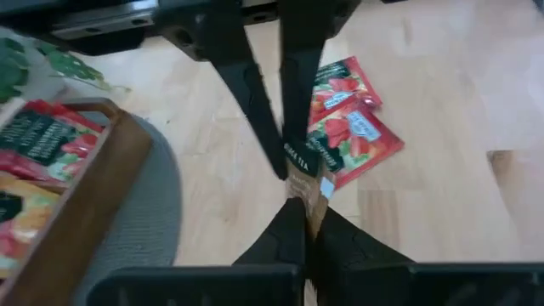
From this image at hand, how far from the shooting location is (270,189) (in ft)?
0.76

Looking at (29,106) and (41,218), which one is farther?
(29,106)

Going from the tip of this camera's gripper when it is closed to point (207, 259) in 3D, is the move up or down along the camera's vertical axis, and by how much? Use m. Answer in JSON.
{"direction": "down", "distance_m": 0.060}

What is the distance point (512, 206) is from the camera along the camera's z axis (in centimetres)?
18.1

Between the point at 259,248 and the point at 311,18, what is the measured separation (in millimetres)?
82

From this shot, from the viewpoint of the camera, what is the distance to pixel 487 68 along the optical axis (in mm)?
250

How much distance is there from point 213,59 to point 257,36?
11.46 inches

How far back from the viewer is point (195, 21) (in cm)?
9.8

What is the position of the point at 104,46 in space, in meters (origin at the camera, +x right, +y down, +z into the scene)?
(-0.075, -0.048, 0.120)

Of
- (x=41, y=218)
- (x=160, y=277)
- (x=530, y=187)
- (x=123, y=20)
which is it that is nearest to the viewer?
(x=160, y=277)

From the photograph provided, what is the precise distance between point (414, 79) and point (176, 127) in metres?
0.25

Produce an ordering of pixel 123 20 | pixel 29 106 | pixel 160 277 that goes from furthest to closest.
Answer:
pixel 29 106 > pixel 123 20 > pixel 160 277

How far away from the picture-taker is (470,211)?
185 mm

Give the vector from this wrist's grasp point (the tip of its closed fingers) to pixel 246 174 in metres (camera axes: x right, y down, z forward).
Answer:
(-0.036, -0.002, 0.138)

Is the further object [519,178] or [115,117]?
[115,117]

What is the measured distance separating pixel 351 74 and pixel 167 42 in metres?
0.30

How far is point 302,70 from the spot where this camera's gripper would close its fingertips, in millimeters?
54

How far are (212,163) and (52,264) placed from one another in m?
0.14

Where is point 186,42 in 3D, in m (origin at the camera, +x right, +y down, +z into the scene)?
(-0.034, -0.044, 0.106)

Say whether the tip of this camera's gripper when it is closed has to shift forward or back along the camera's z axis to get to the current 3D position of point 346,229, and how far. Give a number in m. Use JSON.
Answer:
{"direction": "back", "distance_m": 0.034}

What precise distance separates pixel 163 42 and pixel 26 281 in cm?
36.3

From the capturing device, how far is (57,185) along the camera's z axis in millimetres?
223

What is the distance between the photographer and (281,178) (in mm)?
127

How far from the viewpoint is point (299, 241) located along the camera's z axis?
0.07 m

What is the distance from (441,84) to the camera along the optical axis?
25.3 cm

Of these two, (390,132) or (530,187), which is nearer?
(530,187)

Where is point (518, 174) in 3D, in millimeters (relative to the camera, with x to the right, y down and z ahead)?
(171, 13, 191)
